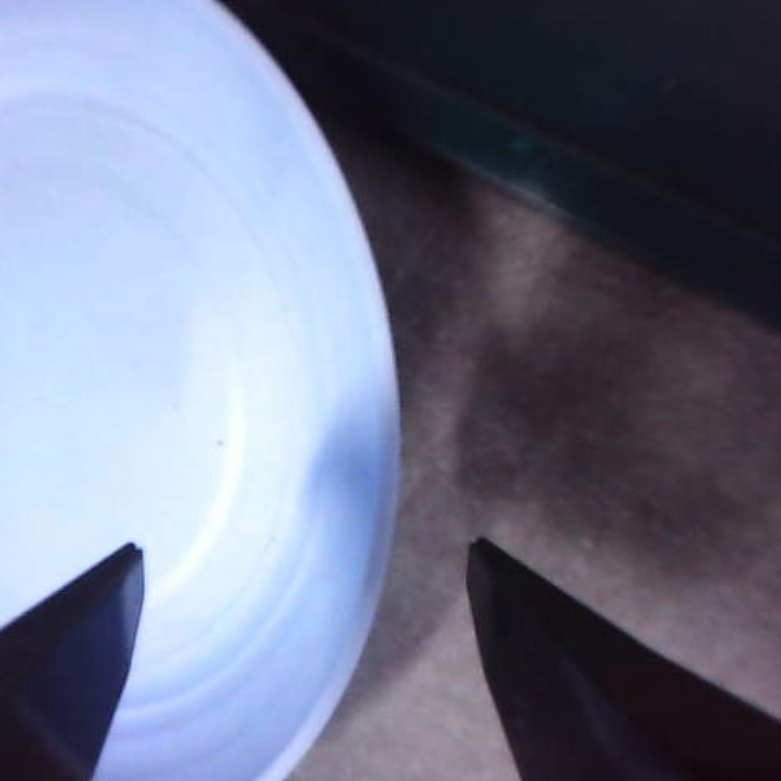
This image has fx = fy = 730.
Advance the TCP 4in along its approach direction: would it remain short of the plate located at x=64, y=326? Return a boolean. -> False
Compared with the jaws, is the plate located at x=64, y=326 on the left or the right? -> Left
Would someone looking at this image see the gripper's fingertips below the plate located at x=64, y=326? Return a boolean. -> True
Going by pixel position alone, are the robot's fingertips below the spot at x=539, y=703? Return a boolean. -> False
